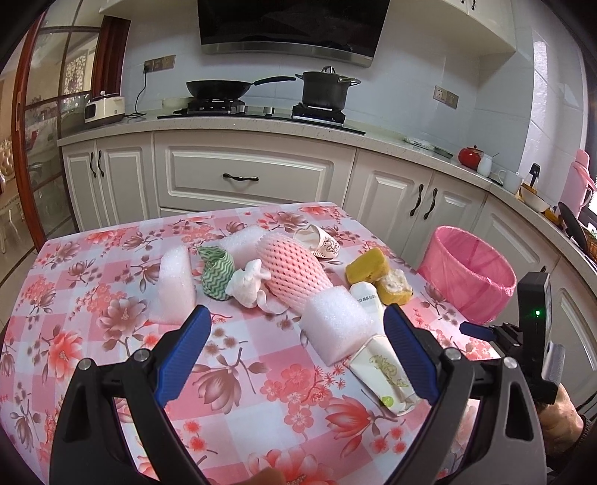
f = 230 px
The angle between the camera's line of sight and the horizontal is 33 degrees.
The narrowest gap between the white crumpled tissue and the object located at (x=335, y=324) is 4 centimetres.
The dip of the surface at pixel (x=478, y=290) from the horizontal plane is 89 degrees.
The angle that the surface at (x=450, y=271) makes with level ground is 88 degrees.
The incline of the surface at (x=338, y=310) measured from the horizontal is 5 degrees.
